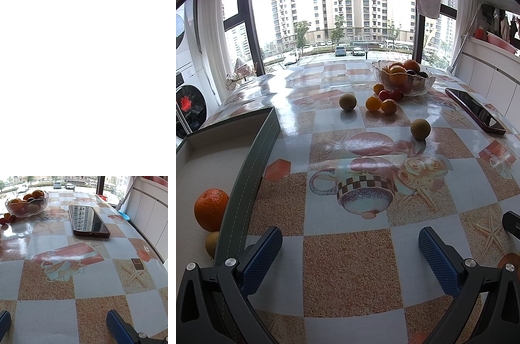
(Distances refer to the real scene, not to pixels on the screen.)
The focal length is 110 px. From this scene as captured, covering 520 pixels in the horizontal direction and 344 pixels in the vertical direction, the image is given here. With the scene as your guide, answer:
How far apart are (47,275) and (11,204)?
0.202 meters

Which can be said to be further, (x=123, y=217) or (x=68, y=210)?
(x=123, y=217)

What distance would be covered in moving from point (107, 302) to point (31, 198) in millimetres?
293

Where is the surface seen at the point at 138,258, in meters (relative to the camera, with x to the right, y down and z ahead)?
(0.098, -0.007, 0.187)

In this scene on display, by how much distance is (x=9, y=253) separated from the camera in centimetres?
14.7

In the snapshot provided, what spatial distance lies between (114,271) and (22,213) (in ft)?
0.770

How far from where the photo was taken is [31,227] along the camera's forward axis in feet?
0.684

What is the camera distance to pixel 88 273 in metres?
0.144

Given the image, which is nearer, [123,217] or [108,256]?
[108,256]

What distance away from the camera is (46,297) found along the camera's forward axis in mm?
111

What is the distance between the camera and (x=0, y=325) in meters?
0.061

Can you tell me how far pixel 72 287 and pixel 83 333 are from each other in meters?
0.053

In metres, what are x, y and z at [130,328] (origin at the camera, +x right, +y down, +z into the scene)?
(0.041, 0.051, 0.074)

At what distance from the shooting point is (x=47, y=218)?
0.247 m

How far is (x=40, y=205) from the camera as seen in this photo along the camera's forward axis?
237 mm

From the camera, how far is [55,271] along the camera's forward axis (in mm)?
137

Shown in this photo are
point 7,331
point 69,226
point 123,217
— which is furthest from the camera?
point 123,217

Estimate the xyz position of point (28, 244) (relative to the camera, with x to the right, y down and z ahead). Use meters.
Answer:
(-0.088, -0.027, 0.168)

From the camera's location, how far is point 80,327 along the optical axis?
0.095 meters

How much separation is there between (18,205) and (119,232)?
8.99 inches

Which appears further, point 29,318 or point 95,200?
point 95,200

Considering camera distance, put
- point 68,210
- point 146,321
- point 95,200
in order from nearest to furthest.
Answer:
point 146,321
point 68,210
point 95,200

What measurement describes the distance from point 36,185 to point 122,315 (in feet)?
10.884
